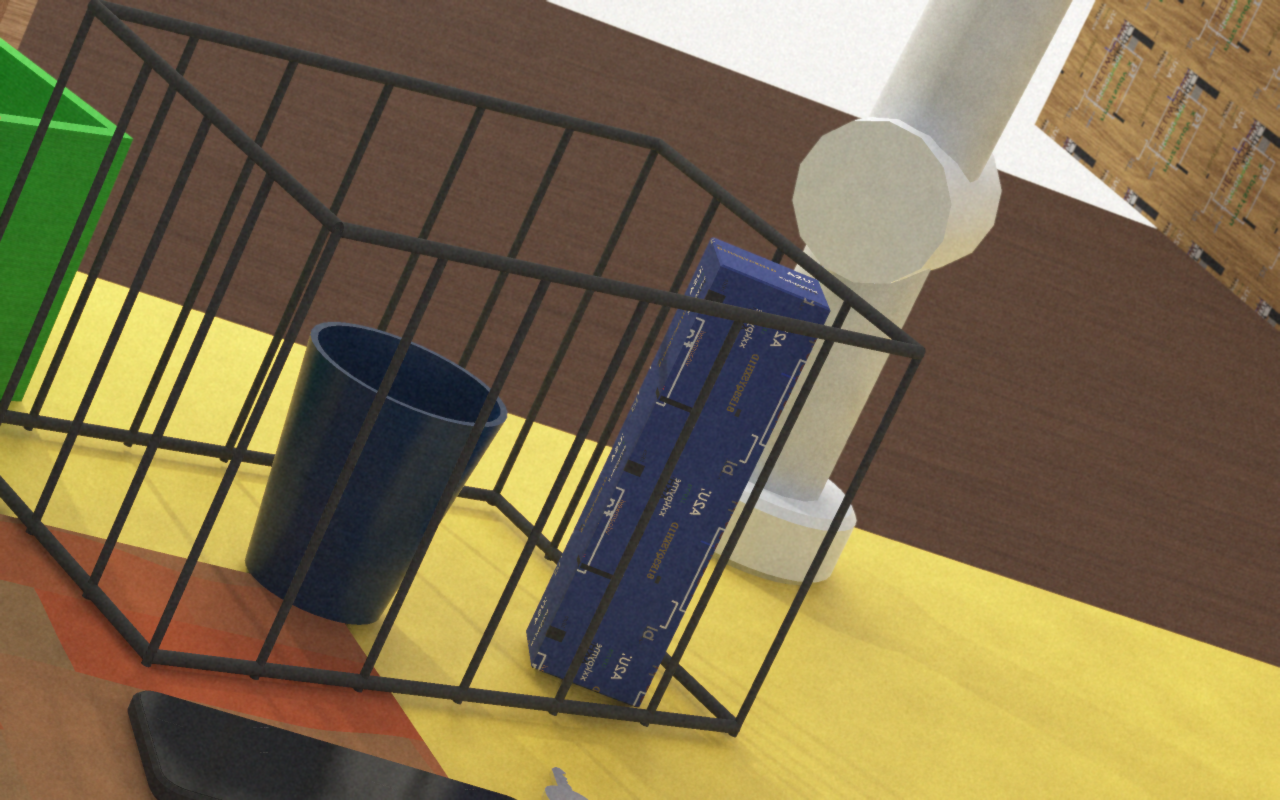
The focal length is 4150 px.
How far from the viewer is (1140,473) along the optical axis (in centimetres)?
527.9

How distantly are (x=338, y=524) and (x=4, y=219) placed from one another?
17.4cm

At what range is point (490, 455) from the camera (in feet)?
6.166

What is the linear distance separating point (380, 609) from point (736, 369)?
0.167 meters

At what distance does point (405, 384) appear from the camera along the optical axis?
164.1 centimetres

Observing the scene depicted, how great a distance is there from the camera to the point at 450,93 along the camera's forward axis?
1.683m

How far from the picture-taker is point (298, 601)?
5.246 ft

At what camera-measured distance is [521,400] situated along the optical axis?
14.528 ft

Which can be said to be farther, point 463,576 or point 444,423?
point 463,576

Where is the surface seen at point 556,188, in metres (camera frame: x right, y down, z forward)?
(-0.107, -0.271, 5.324)

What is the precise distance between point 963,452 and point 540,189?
3299 mm

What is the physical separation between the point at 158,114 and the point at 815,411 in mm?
395

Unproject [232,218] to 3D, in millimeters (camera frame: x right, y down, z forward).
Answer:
(-450, -200, 4582)

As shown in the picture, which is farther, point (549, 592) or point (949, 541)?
point (949, 541)

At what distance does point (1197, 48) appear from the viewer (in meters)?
6.809

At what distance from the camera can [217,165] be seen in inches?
186.94

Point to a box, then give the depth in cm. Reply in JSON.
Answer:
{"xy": [690, 484], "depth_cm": 162.8}

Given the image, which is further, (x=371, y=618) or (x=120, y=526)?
(x=371, y=618)
